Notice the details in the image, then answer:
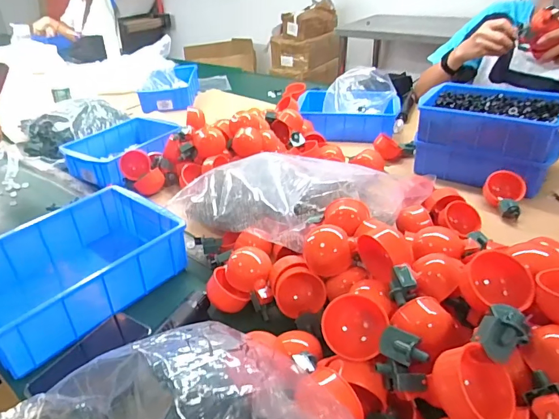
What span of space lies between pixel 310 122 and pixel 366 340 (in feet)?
2.361

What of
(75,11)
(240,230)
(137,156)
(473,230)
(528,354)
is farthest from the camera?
(75,11)

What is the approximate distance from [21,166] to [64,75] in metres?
0.652

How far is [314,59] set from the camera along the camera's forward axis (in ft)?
8.410

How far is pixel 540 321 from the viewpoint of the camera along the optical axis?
421 mm

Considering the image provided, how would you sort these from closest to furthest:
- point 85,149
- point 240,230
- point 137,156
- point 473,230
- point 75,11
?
point 240,230, point 473,230, point 137,156, point 85,149, point 75,11

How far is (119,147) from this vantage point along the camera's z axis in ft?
3.478

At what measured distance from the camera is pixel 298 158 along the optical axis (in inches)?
29.48

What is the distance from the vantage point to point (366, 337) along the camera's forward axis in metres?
0.430

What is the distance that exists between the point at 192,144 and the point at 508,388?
27.32 inches

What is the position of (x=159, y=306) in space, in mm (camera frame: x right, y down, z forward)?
(-190, 154, 659)

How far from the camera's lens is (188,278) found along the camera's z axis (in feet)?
2.235

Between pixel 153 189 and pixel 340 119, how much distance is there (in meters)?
0.479

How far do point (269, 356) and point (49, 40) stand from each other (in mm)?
2408

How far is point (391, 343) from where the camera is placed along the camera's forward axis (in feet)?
1.323

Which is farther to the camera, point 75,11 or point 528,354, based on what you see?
point 75,11

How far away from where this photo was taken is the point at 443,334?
41.9 centimetres

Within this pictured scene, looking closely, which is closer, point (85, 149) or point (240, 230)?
point (240, 230)

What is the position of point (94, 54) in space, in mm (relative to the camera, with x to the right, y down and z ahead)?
(-799, -670, 1777)

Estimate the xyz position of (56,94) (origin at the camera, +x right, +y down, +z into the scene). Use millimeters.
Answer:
(-713, -367, 1311)

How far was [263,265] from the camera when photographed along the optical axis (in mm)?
585

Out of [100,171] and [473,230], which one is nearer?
[473,230]

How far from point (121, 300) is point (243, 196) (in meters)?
0.239
